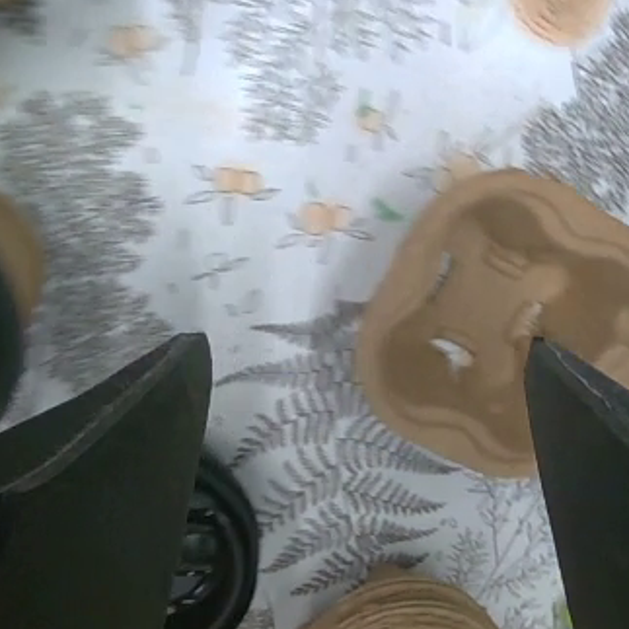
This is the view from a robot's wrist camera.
How far from the tips of my gripper is the brown pulp cup tray at pixel (513, 258)?
A. 173 mm
B. 310 mm
C. 558 mm
D. 96 mm
A
